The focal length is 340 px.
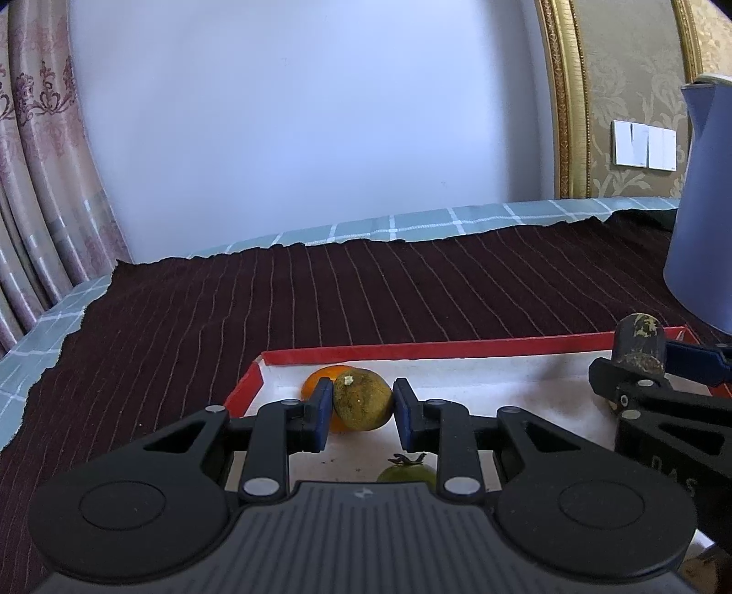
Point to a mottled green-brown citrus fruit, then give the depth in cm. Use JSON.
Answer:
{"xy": [363, 400], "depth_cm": 13.7}

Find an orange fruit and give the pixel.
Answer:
(316, 386)

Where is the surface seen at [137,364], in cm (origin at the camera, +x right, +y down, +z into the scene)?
(-23.7, 6.4, 30.1)

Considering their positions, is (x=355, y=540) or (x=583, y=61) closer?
(x=355, y=540)

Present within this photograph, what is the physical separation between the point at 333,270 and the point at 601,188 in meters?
0.561

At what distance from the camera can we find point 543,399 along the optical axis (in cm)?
19.0

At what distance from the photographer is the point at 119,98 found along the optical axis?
645mm

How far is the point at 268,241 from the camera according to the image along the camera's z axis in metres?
0.529

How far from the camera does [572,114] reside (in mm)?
462

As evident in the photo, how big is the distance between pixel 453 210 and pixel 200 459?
50.1cm

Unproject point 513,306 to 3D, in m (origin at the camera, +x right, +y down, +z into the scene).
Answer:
(0.131, 0.002, 0.280)

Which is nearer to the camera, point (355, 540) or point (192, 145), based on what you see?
point (355, 540)

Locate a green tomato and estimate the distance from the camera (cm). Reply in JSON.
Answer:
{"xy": [408, 473], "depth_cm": 14.4}

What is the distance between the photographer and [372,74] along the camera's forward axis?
0.586 m

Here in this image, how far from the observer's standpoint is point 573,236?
359mm

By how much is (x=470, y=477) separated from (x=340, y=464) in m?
0.139

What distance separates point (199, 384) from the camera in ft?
0.863

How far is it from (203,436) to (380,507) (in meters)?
0.049

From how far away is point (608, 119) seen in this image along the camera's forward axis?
0.451m

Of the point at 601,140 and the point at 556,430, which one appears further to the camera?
the point at 601,140

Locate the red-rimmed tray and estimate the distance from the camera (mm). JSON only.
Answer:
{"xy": [458, 350], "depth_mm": 205}
